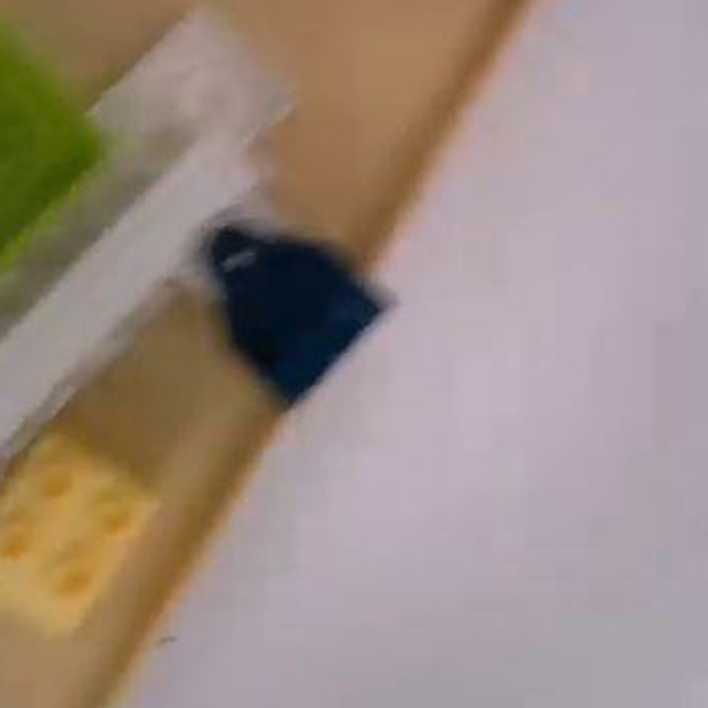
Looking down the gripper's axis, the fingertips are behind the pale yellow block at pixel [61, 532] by 3 in.
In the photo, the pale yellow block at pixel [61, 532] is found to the left of the gripper.
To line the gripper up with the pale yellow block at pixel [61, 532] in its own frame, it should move 3 in left and 3 in down.
